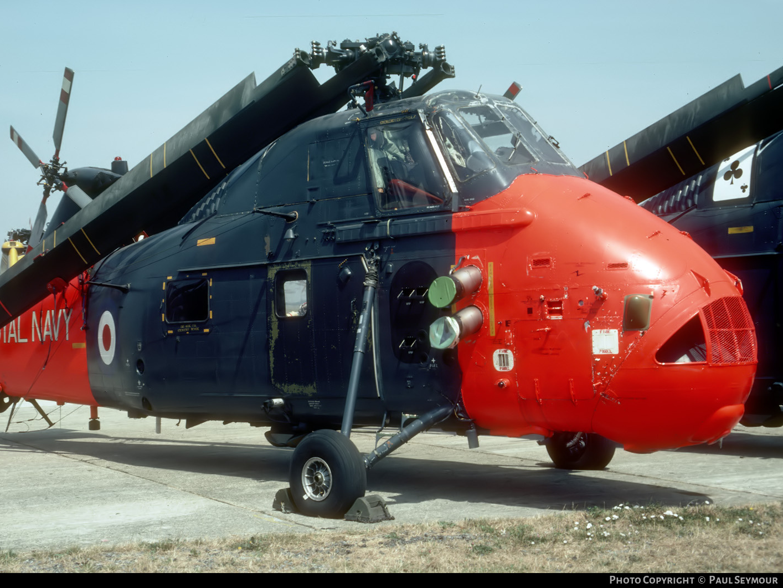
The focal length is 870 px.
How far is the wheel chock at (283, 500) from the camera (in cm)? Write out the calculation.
Edge pixels: (286, 487), (286, 513)
Real span ≈ 23.5 cm
Apparent span = 513 − 487 = 26 px
Depth = focal length × real span ÷ apparent span = 870 × 23.5 ÷ 26 = 786.3 cm
